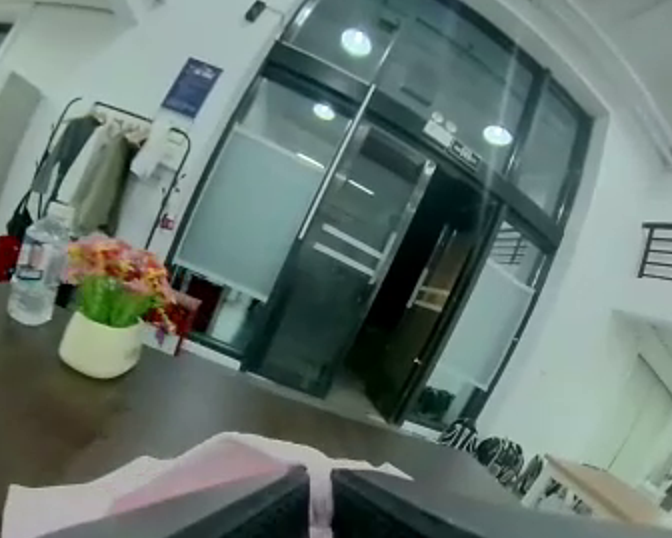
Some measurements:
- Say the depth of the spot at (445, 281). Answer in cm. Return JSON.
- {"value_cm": 309.0}
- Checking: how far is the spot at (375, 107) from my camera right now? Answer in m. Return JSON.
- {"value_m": 2.565}
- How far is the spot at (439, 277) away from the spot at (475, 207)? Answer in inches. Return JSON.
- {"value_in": 32.0}
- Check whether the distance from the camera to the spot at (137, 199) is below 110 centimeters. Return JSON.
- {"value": false}
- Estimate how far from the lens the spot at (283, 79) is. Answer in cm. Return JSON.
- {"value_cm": 250.5}
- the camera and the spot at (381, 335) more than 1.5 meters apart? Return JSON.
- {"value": true}
